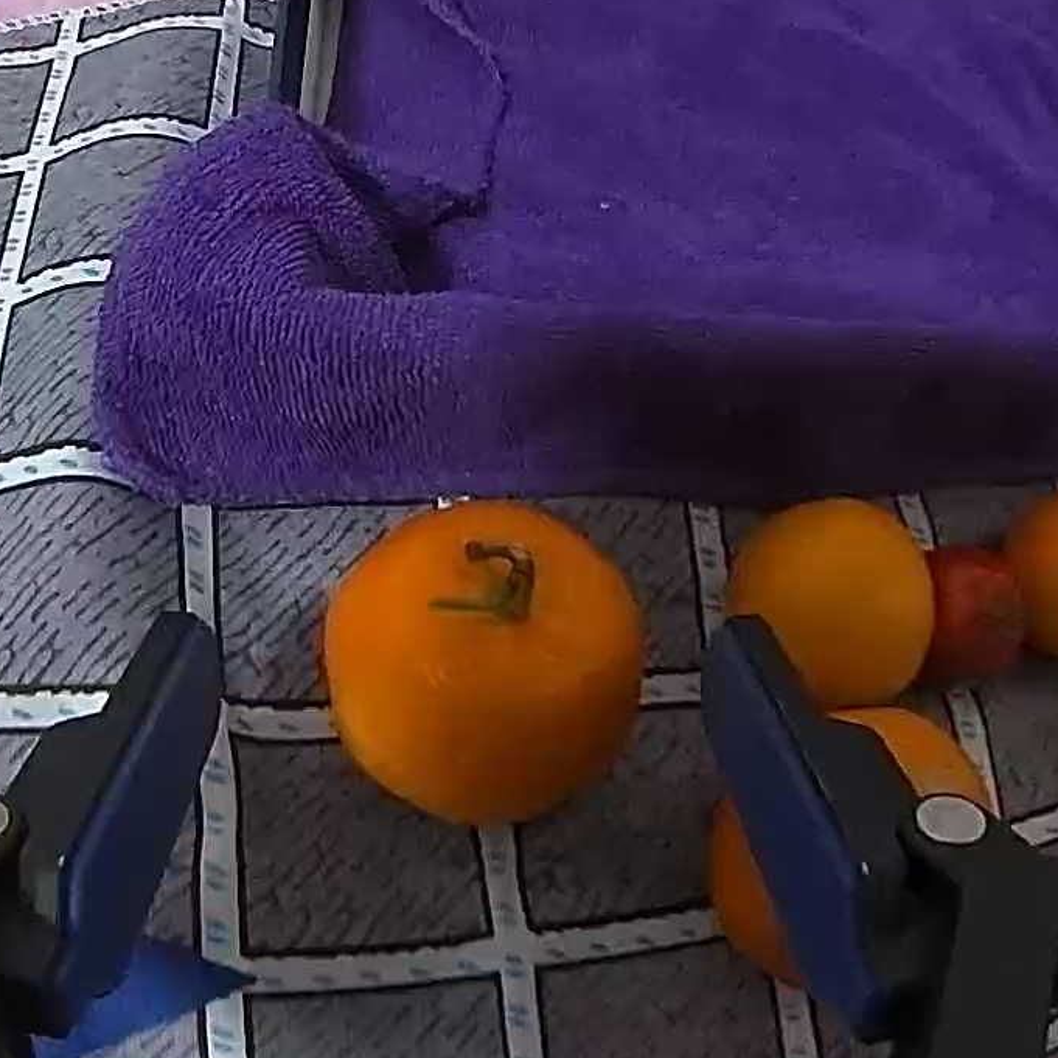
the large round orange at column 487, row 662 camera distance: 10.9 centimetres
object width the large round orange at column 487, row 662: 4.2 centimetres
